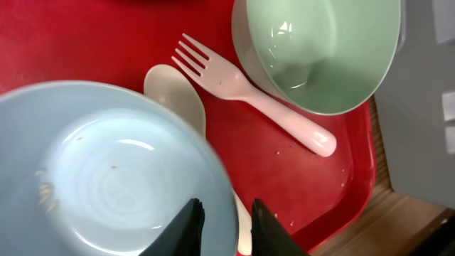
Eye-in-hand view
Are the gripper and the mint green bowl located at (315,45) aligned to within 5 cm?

no

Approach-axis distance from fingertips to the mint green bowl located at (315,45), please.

It's 12.4 cm.

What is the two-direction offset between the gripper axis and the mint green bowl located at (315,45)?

It's 7.1 cm right and 5.1 cm up.

